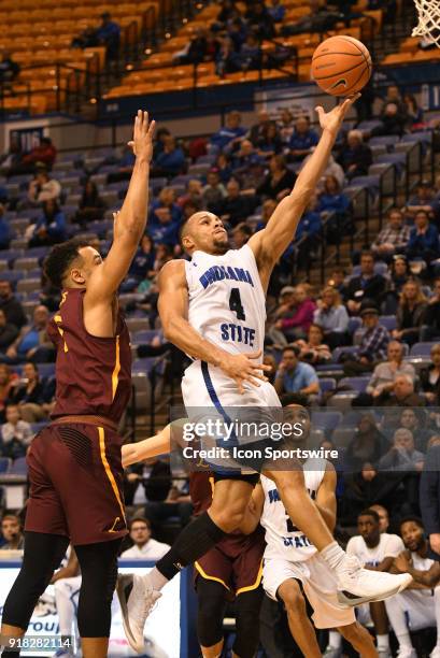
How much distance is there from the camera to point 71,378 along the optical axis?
602 cm

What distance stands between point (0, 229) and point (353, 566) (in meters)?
15.4

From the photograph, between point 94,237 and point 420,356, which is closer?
point 420,356

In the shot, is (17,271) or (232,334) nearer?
(232,334)

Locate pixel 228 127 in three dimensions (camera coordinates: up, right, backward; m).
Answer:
(3.36, 0.14, -20.56)

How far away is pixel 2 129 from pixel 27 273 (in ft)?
21.7

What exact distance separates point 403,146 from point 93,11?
1189 cm

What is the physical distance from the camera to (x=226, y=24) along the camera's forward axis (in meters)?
24.0

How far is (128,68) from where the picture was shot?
25.4 metres

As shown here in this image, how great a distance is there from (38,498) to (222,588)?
253cm

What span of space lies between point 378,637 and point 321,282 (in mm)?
7321

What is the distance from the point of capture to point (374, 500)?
37.0 ft

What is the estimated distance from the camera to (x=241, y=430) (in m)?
6.50

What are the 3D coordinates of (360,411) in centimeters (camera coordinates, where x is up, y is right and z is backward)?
(-80, 137, -1198)

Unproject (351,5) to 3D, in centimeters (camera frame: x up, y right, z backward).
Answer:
(583, 237, -2225)

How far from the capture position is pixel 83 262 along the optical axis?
6.27 meters

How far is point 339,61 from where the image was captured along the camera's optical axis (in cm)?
752

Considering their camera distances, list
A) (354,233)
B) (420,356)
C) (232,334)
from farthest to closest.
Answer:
1. (354,233)
2. (420,356)
3. (232,334)

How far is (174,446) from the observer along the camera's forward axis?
9133mm

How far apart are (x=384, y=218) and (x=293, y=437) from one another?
9.43m

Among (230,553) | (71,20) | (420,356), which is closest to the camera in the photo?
(230,553)

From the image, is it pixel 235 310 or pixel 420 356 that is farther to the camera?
pixel 420 356

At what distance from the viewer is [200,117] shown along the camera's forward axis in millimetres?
23156
